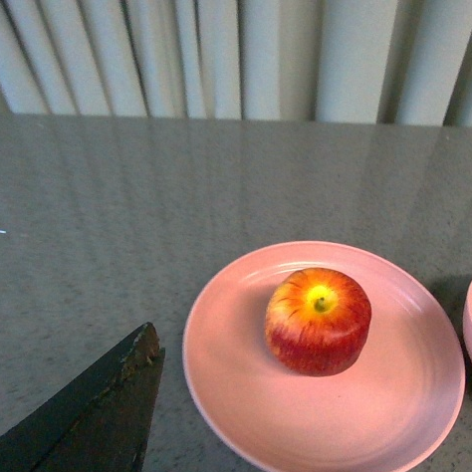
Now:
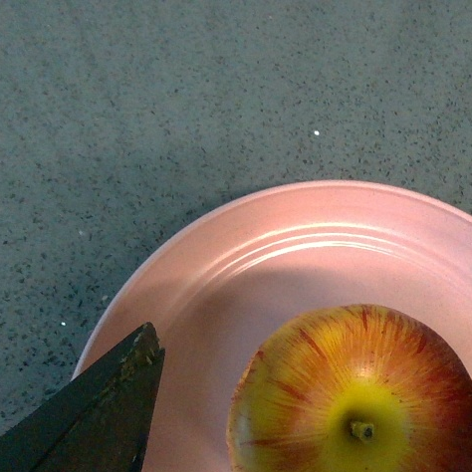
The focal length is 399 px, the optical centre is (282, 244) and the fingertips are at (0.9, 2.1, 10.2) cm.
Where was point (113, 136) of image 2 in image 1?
[198, 225]
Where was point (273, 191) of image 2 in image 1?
[283, 244]
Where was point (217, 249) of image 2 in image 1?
[255, 269]
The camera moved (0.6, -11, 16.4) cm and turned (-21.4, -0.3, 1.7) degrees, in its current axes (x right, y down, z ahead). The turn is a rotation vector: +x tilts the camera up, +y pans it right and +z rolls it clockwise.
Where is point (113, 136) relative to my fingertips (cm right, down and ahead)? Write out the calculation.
Match in image 1: (198, 225)
Lens distortion: small
Without the rotation = (198, 225) rotated by (21.4, 0.3, -1.7) degrees = (190, 68)
Parallax in x = 190 - 113 = 77 px
Pixels from centre = 190 - 282 = -92 px
Depth = (focal length × move right - pixels from centre × move ahead) / parallax = (399 × 0.6 - (-92) × 16.4) / 77 = (239.4 - (-1508.8)) / 77 = 1748.2 / 77 = 22.7 cm
Right of the camera = (x - centre x) × depth / focal length = (113 - 282) × 22.7 / 399 = -9.6 cm
Down from the camera = (y - centre y) × depth / focal length = (136 - 244) × 22.7 / 399 = -6.1 cm
Offset = (right, down, depth) - fingertips = (-9.6, -6.1, 22.7) - (0.9, 2.1, 10.2) = (-10.5, -8.2, 12.5) cm
Would the fingertips close on that exact spot? no
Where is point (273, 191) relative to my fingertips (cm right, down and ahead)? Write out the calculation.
Match in image 1: (283, 244)
Lens distortion: small
Without the rotation = (283, 244) rotated by (21.4, 0.3, -1.7) degrees = (283, 88)
Parallax in y = 88 - 191 = -103 px
Pixels from centre = 88 - 244 = -156 px
Depth = (focal length × move down - pixels from centre × move ahead) / parallax = (399 × (-11) - (-156) × 16.4) / (-103) = (-4389 - (-2558.4)) / (-103) = -1830.6 / (-103) = 17.8 cm
Right of the camera = (x - centre x) × depth / focal length = (273 - 282) × 17.8 / 399 = -0.4 cm
Down from the camera = (y - centre y) × depth / focal length = (191 - 244) × 17.8 / 399 = -2.4 cm
Offset = (right, down, depth) - fingertips = (-0.4, -2.4, 17.8) - (0.9, 2.1, 10.2) = (-1.3, -4.5, 7.6) cm
Would the fingertips close on that exact spot? no
